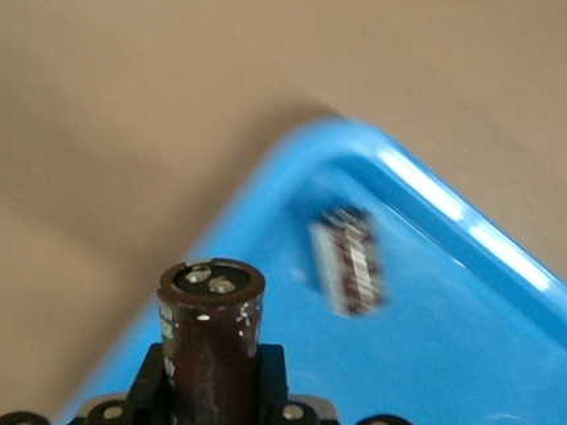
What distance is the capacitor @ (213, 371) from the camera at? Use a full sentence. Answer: The capacitor @ (213, 371) lies at roughly 12.8 cm from the camera.
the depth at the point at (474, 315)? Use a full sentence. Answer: The point at (474, 315) is at a depth of 28.2 cm.
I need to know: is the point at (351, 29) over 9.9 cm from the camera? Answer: Yes.
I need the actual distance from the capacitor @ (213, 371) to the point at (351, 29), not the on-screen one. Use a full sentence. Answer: The direct distance between the capacitor @ (213, 371) and the point at (351, 29) works out to 17.9 cm.
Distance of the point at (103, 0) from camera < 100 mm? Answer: No.
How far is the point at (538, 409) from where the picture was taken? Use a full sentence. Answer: The z-distance from the camera to the point at (538, 409) is 30.0 cm.
